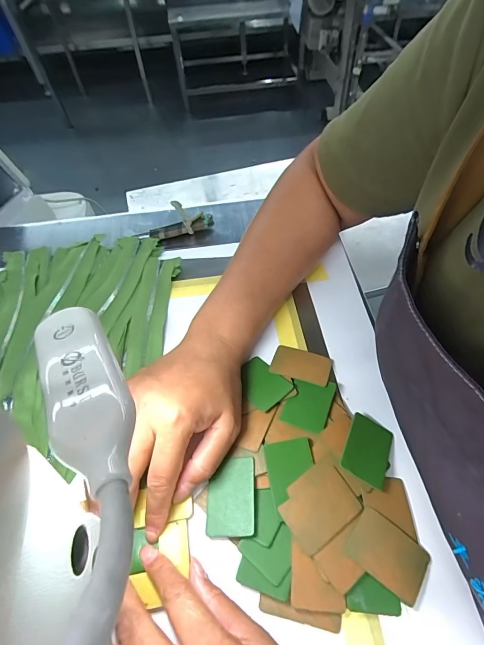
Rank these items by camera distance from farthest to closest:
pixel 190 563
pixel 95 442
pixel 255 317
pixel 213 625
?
pixel 255 317 > pixel 190 563 > pixel 213 625 > pixel 95 442

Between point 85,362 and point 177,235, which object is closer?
point 85,362

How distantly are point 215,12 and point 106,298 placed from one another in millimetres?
2506

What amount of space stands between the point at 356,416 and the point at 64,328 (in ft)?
0.73

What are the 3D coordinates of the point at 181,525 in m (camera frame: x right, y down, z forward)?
(-0.043, 0.144, 0.244)

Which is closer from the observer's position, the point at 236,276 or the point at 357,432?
the point at 357,432

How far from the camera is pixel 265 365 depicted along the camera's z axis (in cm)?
31.5

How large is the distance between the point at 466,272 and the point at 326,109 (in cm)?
248.8

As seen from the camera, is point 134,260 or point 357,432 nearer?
point 357,432

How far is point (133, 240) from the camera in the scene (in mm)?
414

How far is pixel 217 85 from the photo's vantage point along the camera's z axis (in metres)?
2.42

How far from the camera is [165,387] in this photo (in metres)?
0.24

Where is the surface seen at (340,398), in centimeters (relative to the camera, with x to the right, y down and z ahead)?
(8.4, 6.6, 29.4)

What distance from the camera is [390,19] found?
2.12m

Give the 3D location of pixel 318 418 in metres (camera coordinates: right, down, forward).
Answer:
(0.061, 0.078, 0.276)

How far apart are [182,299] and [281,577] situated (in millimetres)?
258

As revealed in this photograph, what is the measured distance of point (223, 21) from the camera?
225.6 cm

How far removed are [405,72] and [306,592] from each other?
349 mm

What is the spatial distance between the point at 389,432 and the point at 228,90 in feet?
8.70

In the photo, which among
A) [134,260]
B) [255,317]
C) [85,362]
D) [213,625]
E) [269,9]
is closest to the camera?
[85,362]

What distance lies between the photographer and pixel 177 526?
9.55 inches

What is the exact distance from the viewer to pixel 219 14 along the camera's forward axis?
2.12m

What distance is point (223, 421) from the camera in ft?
0.83
